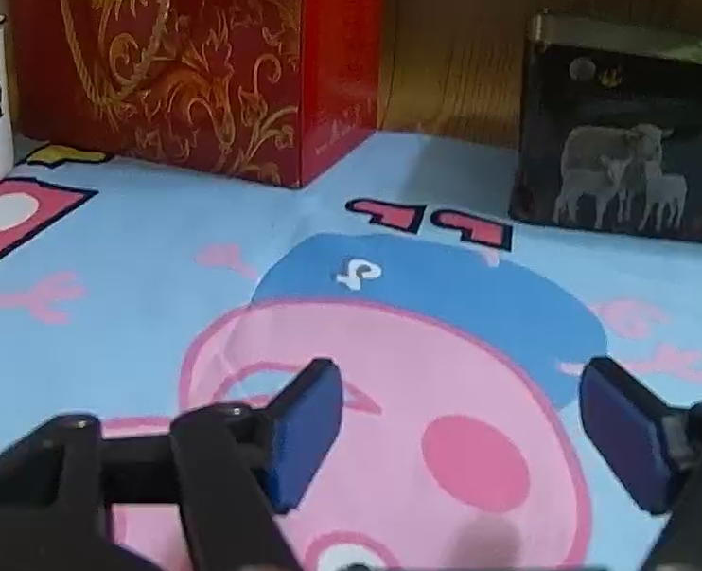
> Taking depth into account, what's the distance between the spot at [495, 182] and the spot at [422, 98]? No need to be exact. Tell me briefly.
Best guess: 109 millimeters.
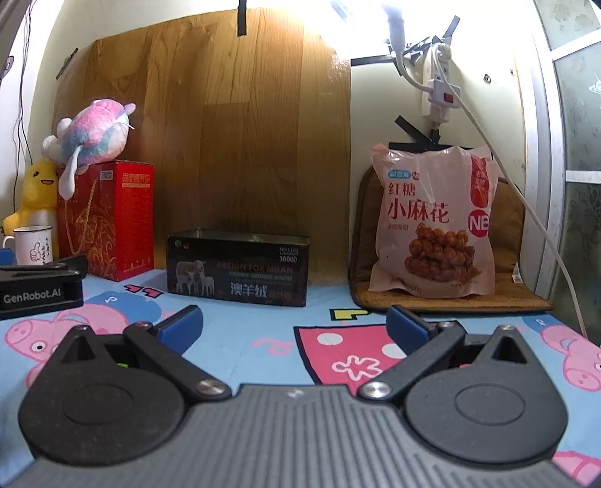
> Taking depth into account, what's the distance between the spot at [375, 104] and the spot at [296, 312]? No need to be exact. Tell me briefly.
Best guess: 383 millimeters.
